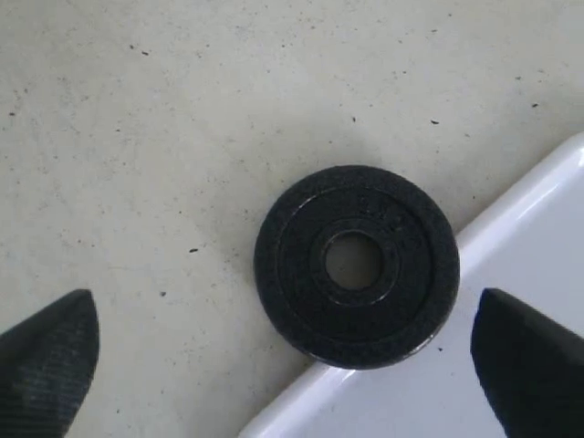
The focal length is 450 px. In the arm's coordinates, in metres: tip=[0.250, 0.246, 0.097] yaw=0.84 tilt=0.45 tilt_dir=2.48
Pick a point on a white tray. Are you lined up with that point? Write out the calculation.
White tray: at (438, 393)
Spot straight below the gripper: (291, 288)
Error right in the image ≈ 0.070 m
Error up in the image ≈ -0.049 m
Image right, in the arm's axes = (cos(yaw), sin(yaw)) = (cos(0.84), sin(0.84)) = (0.667, 0.745)
Image up, in the arm's axes = (-sin(yaw), cos(yaw)) = (-0.745, 0.667)
Move = error right · image right + error up · image up = 0.070 · (0.667, 0.745) + (-0.049) · (-0.745, 0.667) = (0.083, 0.019) m
Target = tip + move = (0.250, 0.246) + (0.083, 0.019) = (0.333, 0.265) m
Distance to move = √(0.083² + 0.019²) = 0.085 m
Lined up (within 0.02 m)? 0.085 ≥ 0.02, so no
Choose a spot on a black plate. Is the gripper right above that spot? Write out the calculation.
Black plate: at (301, 275)
Spot straight below the gripper: (291, 288)
Error right in the image ≈ 0.005 m
Error up in the image ≈ 0.005 m
Image right, in the arm's axes = (cos(yaw), sin(yaw)) = (cos(0.84), sin(0.84)) = (0.667, 0.745)
Image up, in the arm's axes = (-sin(yaw), cos(yaw)) = (-0.745, 0.667)
Move = error right · image right + error up · image up = 0.005 · (0.667, 0.745) + 0.005 · (-0.745, 0.667) = (0.000, 0.007) m
Target = tip + move = (0.250, 0.246) + (0.000, 0.007) = (0.250, 0.253) m
Distance to move = √(0.000² + 0.007²) = 0.007 m
Lined up (within 0.02 m)? 0.007 < 0.02, so yes
